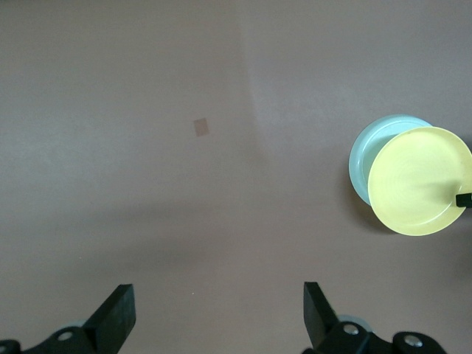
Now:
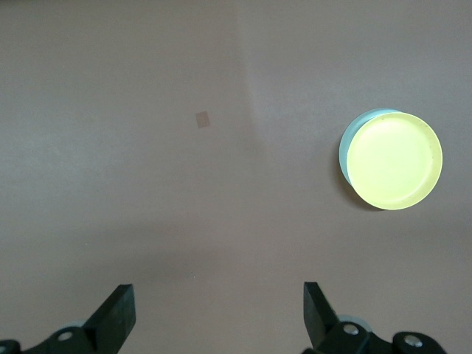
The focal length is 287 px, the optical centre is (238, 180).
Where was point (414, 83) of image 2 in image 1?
[434, 87]
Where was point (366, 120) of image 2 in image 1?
[380, 128]
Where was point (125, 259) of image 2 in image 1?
[120, 274]
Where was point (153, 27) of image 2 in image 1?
[147, 27]
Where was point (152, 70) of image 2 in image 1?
[146, 74]
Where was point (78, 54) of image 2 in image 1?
[68, 56]
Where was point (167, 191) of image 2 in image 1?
[164, 203]
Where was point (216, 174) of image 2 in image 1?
[216, 186]
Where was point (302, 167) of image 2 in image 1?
[308, 179]
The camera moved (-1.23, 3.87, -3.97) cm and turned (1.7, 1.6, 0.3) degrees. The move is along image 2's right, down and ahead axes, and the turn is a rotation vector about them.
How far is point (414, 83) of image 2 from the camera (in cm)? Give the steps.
Same point in image 1: (434, 87)
Lens distortion: small
Corrected for the turn = (434, 87) rotated by (-1.7, -1.6, -0.3) degrees = (420, 97)
Parallax in y = 97 - 83 = 14 px
Pixels from centre = 97 - 180 = -83 px
Depth = (focal length * move down - pixels from centre * move ahead) / parallax = (287 * 3.87 - (-83) * (-3.97)) / 14 = (1110.69 - 329.51) / 14 = 781.18 / 14 = 55.8 cm
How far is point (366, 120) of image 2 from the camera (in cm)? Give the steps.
Same point in image 1: (380, 128)
Lens distortion: small
Corrected for the turn = (380, 128) rotated by (-1.7, -1.6, -0.3) degrees = (369, 137)
Parallax in y = 137 - 120 = 17 px
Pixels from centre = 137 - 180 = -43 px
Depth = (focal length * move down - pixels from centre * move ahead) / parallax = (287 * 3.87 - (-43) * (-3.97)) / 17 = (1110.69 - 170.71) / 17 = 939.98 / 17 = 55.3 cm
